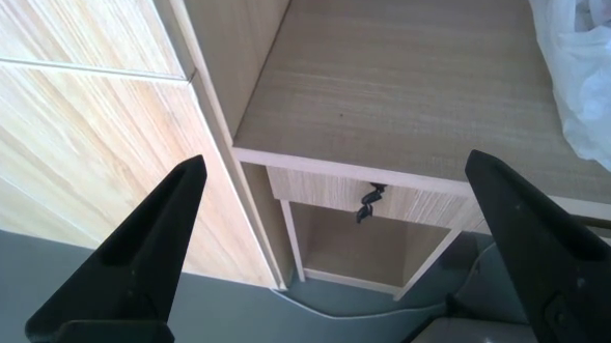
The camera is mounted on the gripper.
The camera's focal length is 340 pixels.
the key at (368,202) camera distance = 41.5 centimetres
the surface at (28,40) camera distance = 29.1 centimetres
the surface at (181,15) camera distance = 26.0 centimetres
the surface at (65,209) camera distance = 69.7 centimetres
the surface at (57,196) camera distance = 62.7 centimetres
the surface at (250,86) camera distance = 43.1 centimetres
